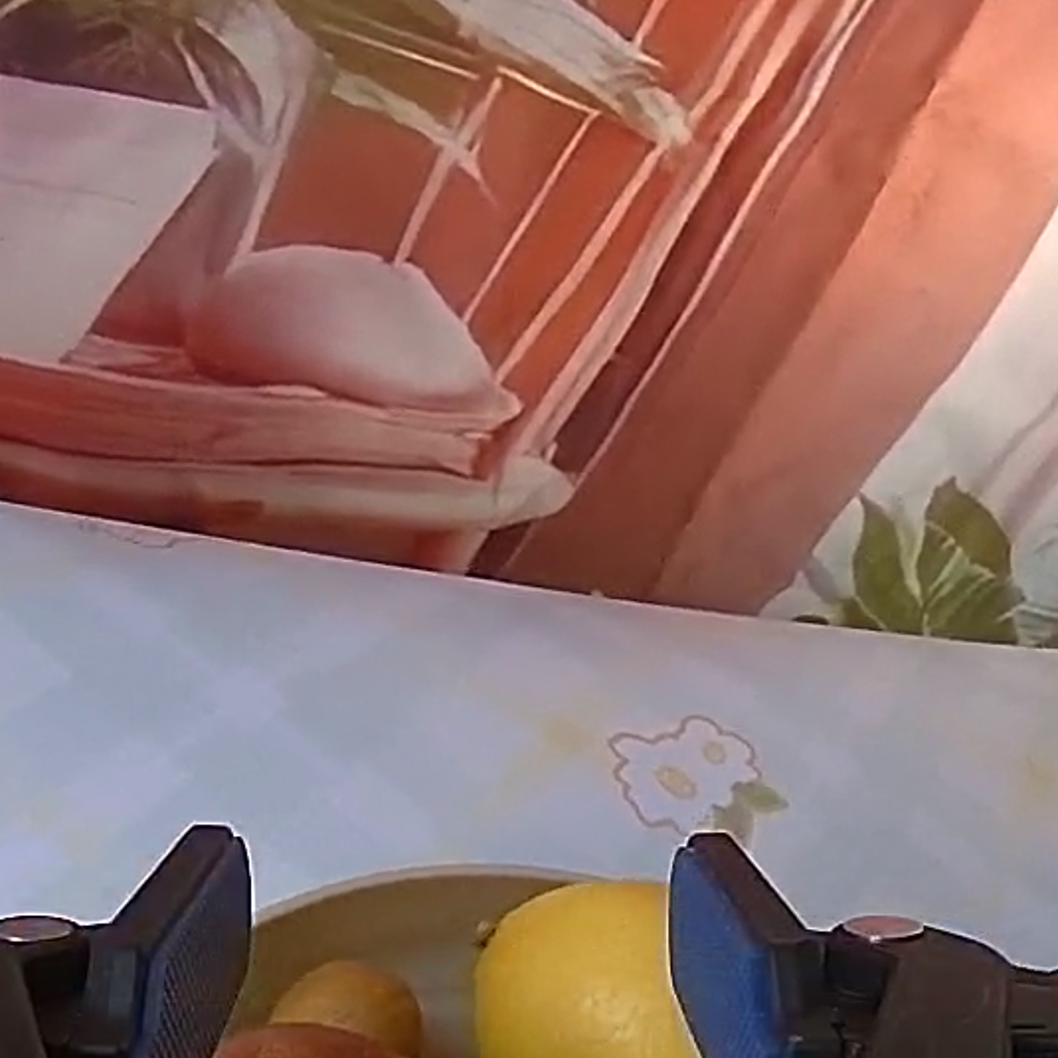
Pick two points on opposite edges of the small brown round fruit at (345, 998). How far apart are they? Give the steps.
Actual span ≈ 2.2 cm
Edge pixels: (290, 984), (422, 1018)
Span in pixels = √((422 - 290)² + (1018 - 984)²) = 136 px
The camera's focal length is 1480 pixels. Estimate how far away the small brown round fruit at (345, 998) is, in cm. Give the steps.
Distance = focal length · actual span / span in pixels = 1480 · 2.2 / 136 = 23.9 cm
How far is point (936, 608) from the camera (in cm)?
55.9
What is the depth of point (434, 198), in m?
0.382
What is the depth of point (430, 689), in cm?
33.4
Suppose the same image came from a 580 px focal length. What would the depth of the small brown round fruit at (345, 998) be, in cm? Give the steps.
Distance = focal length · actual span / span in pixels = 580 · 2.2 / 136 = 9.4 cm
